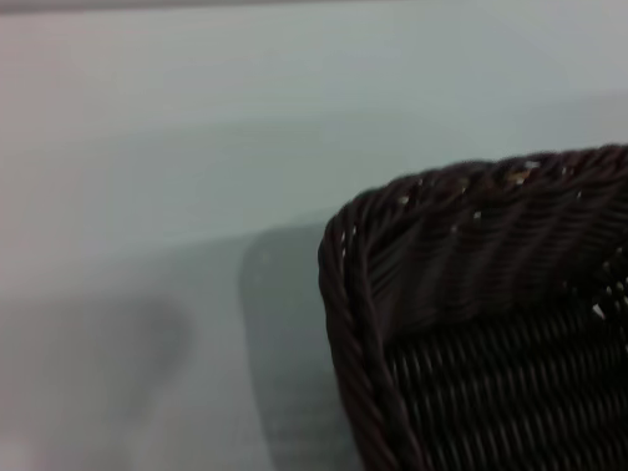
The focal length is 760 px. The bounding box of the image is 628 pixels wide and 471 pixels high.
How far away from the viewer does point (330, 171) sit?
1.381ft

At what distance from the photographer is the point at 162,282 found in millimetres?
368

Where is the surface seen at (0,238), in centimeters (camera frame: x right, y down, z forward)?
(-14.7, 0.1, 35.9)

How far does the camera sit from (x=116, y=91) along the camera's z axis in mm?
411

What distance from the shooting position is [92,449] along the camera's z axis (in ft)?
1.071

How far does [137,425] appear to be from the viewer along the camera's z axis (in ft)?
1.099

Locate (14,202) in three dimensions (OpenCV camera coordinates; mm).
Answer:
(-144, -16, 368)

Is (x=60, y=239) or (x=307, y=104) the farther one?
(x=307, y=104)

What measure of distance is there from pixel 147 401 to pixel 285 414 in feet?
0.207

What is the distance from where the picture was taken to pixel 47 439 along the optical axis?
324mm

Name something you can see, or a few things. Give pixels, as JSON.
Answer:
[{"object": "brown basket", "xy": [522, 342]}]

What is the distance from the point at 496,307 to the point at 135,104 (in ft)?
0.727

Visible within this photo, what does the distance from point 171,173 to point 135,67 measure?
68 millimetres

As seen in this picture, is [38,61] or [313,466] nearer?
[313,466]

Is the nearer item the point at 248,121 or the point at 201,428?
the point at 201,428

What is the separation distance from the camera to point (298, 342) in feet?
1.216

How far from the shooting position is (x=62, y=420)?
328 millimetres
